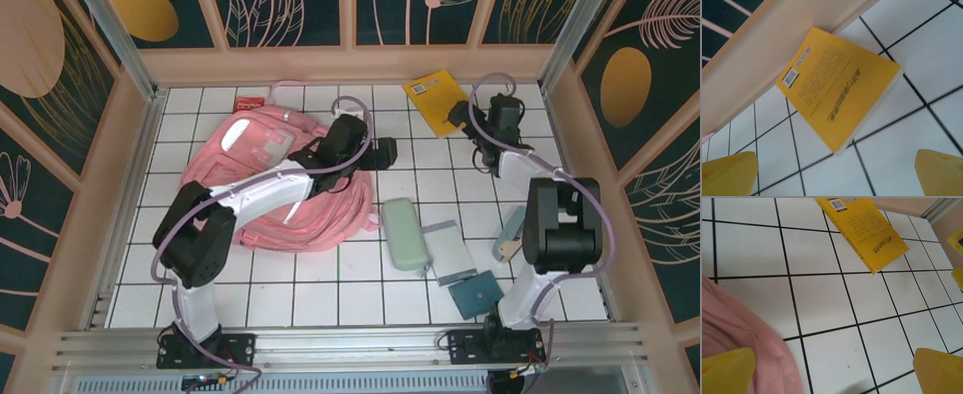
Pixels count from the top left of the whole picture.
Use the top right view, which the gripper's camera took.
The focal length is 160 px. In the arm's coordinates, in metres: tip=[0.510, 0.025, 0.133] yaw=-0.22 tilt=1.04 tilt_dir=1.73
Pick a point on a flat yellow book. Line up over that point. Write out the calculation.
Flat yellow book: pixel (837, 89)
Where the gripper would land: (891, 168)
Offset right in the image ≈ -0.055 m
Offset up in the image ≈ 0.111 m
Image right, in the arm's axes = (cos(yaw), sin(yaw)) = (cos(-0.22), sin(-0.22)) = (0.976, -0.218)
Image up, in the arm's axes = (-sin(yaw), cos(yaw)) = (0.218, 0.976)
Move = offset right × image right + offset up × image up = -0.055 × (0.976, -0.218) + 0.111 × (0.218, 0.976) = (-0.029, 0.120) m
Target = tip + move = (0.510, 0.025) + (-0.029, 0.120) = (0.481, 0.145) m
Length of the move = √((-0.029)² + 0.120²) = 0.123 m
Lined up before the move (within 0.02 m)? 0.123 ≥ 0.02, so no
